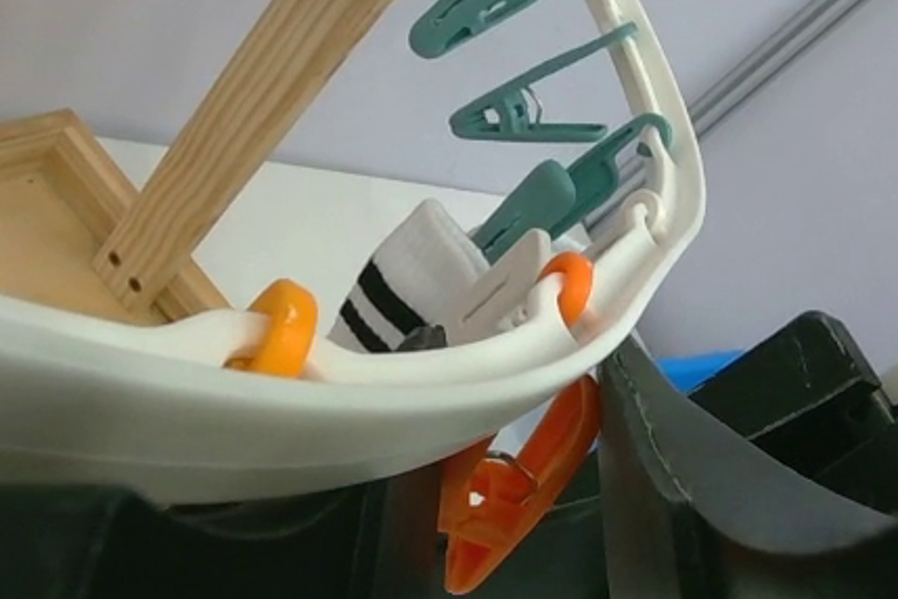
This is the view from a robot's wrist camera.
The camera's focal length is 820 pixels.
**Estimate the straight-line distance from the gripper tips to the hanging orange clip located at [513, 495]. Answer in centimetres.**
approx. 3 cm

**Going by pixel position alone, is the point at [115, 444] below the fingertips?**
yes

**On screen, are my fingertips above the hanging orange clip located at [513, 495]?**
yes

